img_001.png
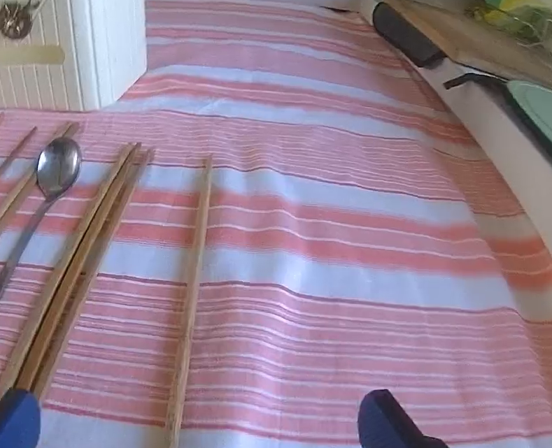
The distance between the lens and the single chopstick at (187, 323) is 201 mm.
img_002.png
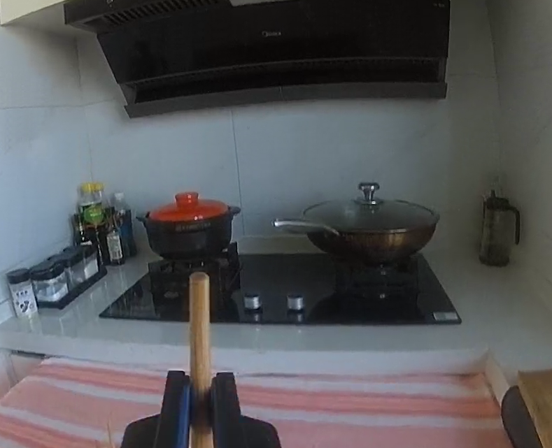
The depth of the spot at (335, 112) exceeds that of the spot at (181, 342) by 436 mm.
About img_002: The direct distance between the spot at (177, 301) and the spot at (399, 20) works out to 842 mm.
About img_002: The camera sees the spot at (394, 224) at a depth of 843 mm.
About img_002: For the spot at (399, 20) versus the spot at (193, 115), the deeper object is the spot at (193, 115).
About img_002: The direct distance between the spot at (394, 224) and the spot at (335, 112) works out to 457 mm.
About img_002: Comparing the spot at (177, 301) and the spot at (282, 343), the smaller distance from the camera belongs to the spot at (282, 343).
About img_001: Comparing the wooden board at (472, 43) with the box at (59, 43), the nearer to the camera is the box.
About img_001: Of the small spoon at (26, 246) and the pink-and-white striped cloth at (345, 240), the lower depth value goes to the small spoon.
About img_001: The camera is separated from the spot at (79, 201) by 260 mm.
